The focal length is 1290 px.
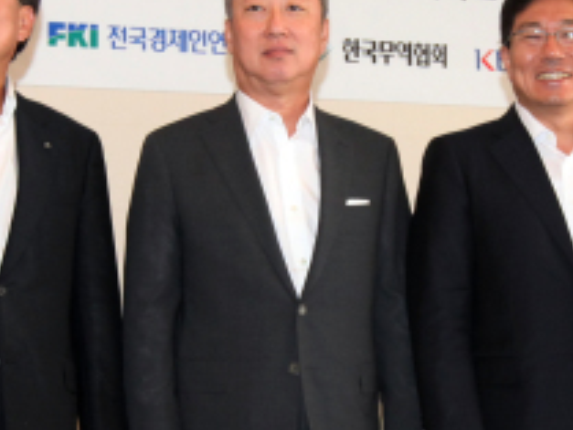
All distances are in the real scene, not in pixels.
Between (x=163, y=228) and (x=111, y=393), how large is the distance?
34 cm

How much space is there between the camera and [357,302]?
2.63m

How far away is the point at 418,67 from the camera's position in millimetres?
4411

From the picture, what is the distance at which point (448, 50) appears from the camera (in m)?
4.45

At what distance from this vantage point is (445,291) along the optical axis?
2674 mm

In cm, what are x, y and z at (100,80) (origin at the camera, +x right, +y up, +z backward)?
(-59, 43, -408)

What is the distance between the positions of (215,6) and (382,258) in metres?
1.74

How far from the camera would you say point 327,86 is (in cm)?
431

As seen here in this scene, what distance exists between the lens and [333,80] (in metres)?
4.32

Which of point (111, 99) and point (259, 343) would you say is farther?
point (111, 99)

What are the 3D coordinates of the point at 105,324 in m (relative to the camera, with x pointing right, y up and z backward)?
(-0.36, -0.22, -2.57)

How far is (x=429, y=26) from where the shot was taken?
4437 mm

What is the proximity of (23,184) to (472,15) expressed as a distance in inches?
93.6

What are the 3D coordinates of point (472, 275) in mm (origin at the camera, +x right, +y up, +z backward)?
(389, -126, -2729)

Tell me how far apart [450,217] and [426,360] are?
31cm

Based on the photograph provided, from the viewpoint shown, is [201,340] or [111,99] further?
[111,99]

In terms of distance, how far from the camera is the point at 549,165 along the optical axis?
2.85 metres

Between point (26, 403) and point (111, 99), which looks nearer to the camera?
point (26, 403)

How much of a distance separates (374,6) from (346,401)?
213cm

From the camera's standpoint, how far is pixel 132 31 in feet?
13.5

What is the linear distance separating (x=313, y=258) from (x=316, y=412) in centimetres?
30
